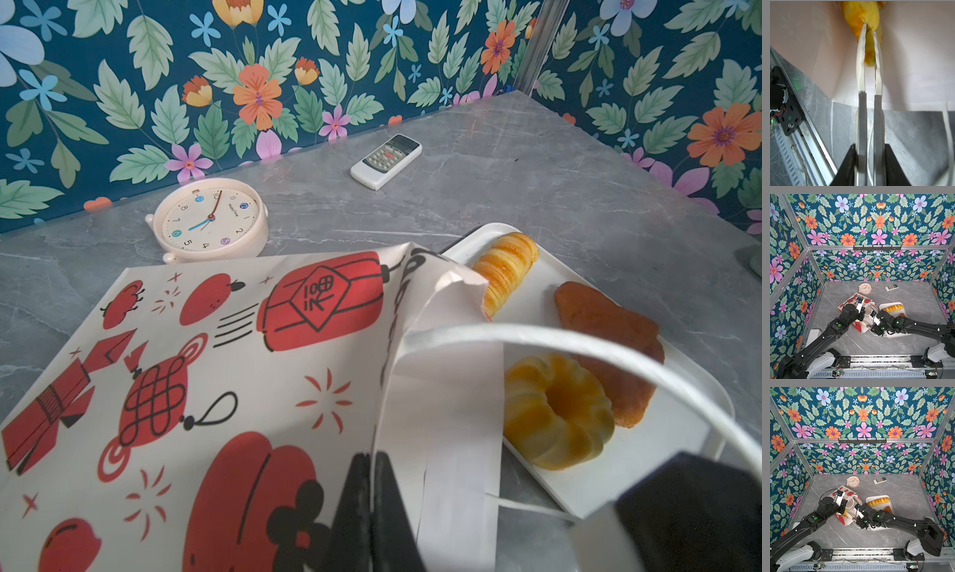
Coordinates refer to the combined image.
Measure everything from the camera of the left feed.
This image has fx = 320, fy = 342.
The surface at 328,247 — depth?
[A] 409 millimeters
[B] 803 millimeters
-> A
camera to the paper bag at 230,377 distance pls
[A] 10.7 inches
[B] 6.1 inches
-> B
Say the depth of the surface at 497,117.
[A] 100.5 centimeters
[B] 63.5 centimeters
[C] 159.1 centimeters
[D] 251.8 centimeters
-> B
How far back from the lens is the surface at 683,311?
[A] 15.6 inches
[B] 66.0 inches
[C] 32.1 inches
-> A
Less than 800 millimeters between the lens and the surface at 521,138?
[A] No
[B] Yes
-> B
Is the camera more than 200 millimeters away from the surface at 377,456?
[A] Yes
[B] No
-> B
